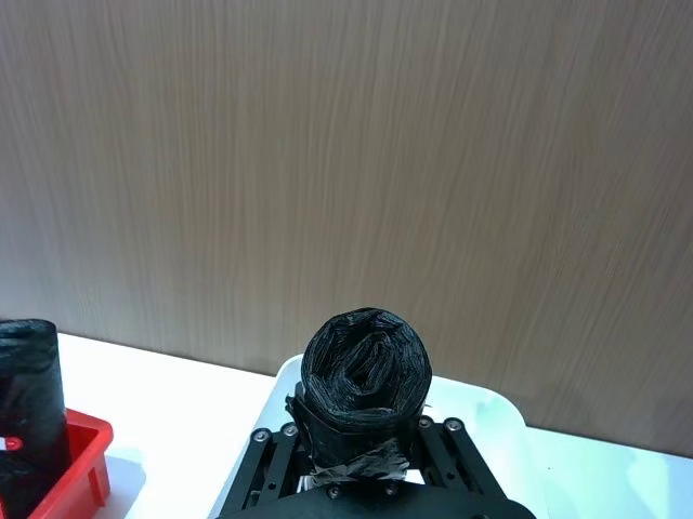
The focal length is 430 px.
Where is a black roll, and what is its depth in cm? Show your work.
Pixel: (354, 408)
Edges: (301, 383), (419, 415)
Apparent span = √((419 - 301)² + (415 - 383)²) = 122 px
Real span ≈ 4.2 cm
Distance = focal length × real span / apparent span = 430 × 4.2 / 122 = 14.8 cm
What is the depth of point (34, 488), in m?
0.296
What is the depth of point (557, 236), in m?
0.363
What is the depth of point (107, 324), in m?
0.500
